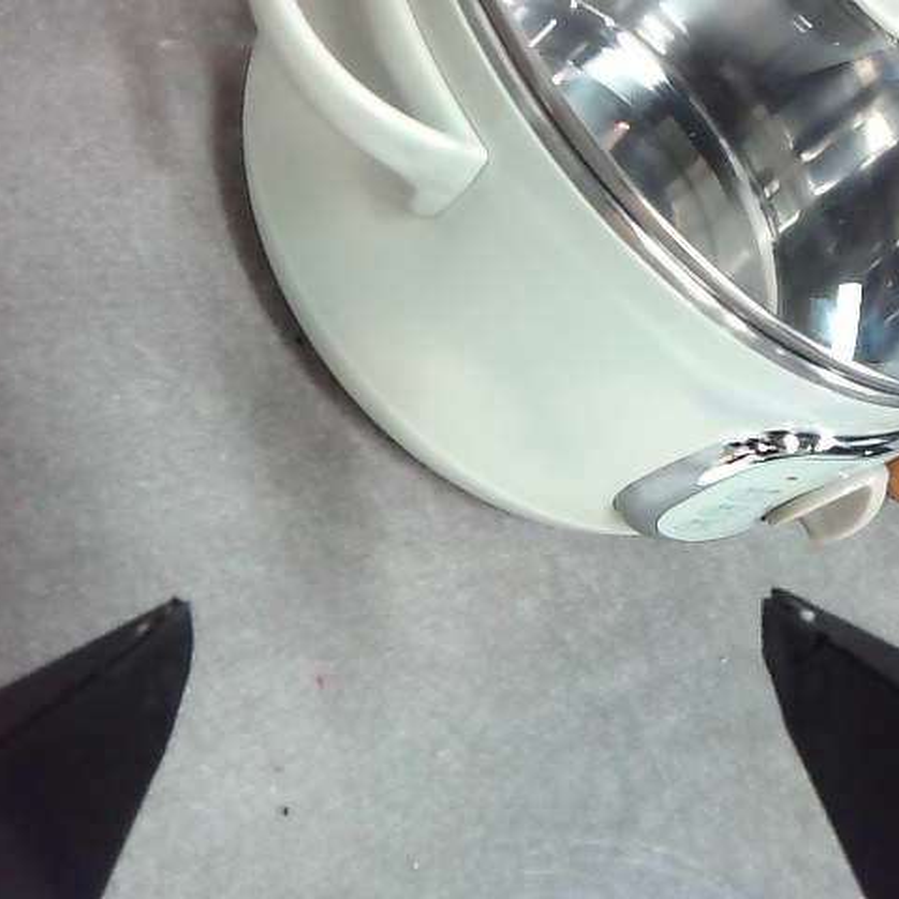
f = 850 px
how to center the jaws on the lid at pixel [825, 176]? left or right, up or down, how much
I need it in centimetres. 13.4 centimeters to the right, 5.5 centimeters up
Could you estimate how far the lid at pixel [825, 176] is from the camera? I need it in centimetres. 33.2 centimeters
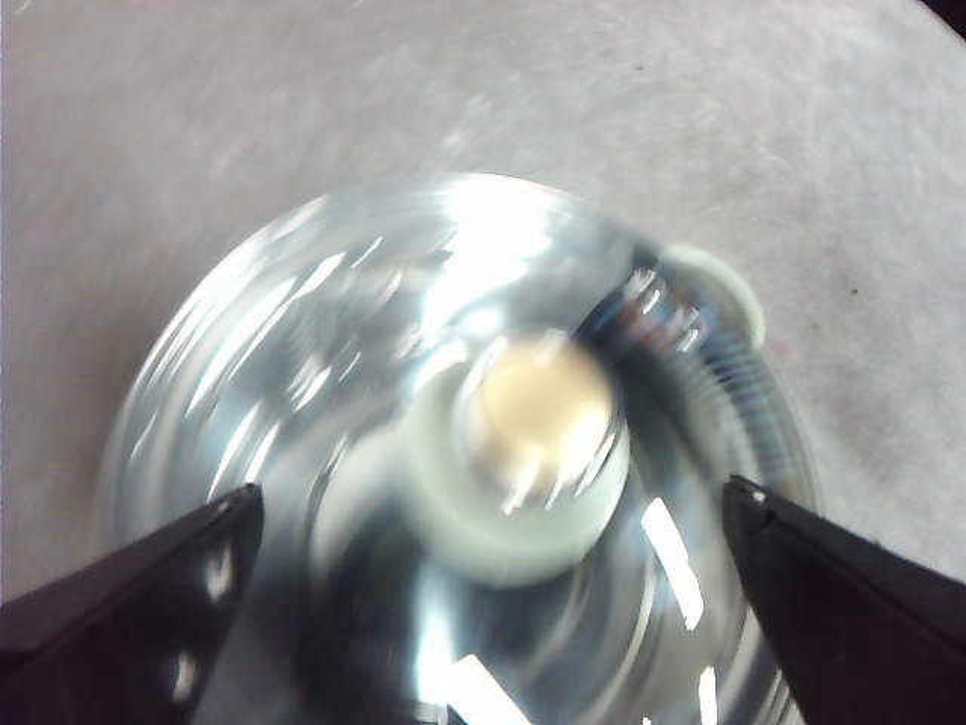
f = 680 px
Could you estimate how far the lid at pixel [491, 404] is from the camera? I need it in centimetres. 18.7 centimeters
